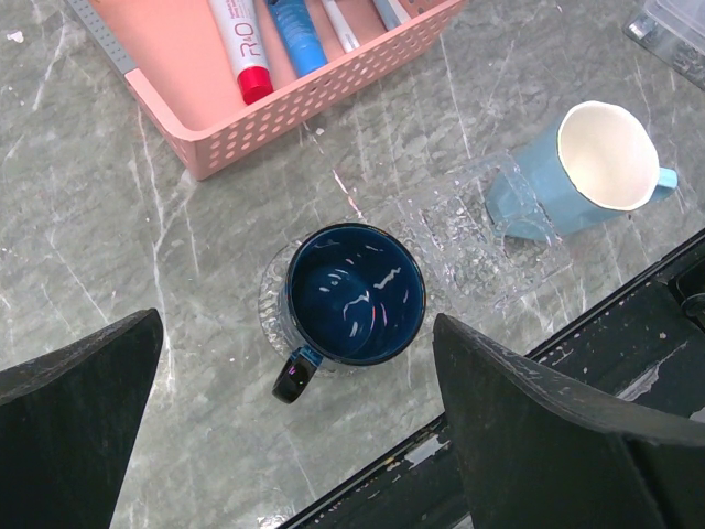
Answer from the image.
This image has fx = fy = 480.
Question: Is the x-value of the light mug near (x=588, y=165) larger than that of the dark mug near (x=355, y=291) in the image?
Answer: yes

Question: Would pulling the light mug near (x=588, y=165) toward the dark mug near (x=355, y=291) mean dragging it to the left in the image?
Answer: yes

